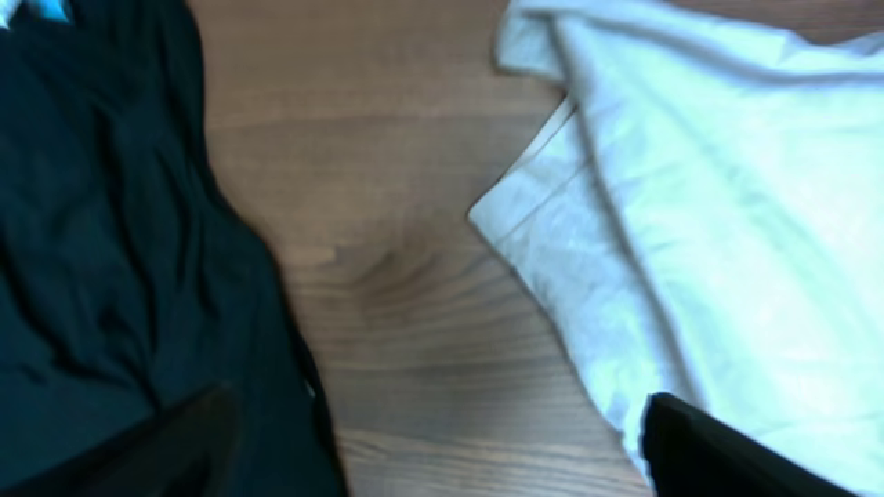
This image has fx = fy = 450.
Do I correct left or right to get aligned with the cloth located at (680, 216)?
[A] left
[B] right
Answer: [B] right
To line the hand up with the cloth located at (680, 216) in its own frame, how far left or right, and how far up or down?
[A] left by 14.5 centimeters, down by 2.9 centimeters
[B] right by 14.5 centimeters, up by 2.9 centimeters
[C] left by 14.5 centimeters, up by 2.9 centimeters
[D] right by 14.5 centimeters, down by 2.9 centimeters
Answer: [D] right by 14.5 centimeters, down by 2.9 centimeters
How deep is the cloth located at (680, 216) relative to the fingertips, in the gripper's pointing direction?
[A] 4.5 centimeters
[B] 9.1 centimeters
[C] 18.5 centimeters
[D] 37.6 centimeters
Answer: [C] 18.5 centimeters
